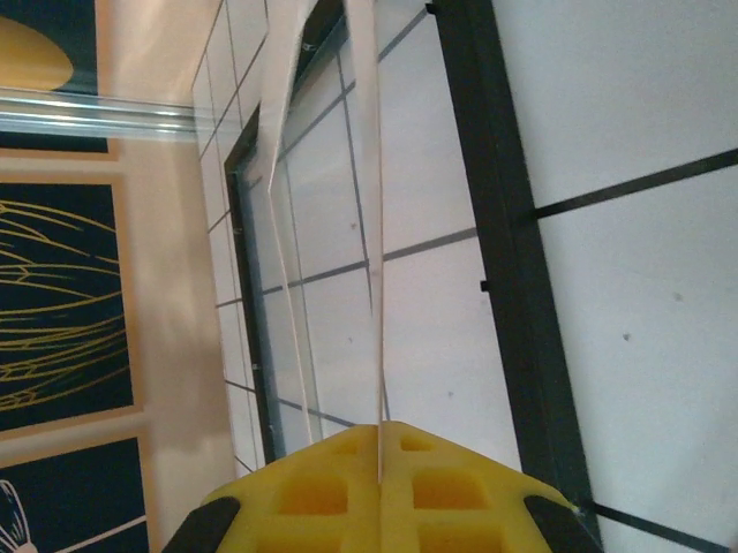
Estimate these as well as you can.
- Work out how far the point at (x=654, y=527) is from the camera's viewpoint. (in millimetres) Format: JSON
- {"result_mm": 132}
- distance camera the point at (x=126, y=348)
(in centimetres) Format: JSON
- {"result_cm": 61.5}
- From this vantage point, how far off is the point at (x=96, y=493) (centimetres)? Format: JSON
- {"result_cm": 58.0}
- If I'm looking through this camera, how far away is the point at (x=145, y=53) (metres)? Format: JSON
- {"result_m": 0.527}
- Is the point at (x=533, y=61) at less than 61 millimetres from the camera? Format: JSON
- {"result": false}
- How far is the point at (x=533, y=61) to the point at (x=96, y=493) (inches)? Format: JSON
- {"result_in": 26.9}
